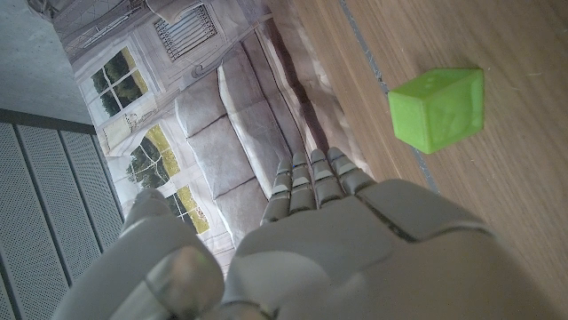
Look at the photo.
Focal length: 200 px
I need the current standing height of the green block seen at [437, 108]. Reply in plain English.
In this pose, the height of the green block seen at [437, 108] is 55mm.
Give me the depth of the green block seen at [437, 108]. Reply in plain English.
The estimated depth of the green block seen at [437, 108] from the camera is 179mm.
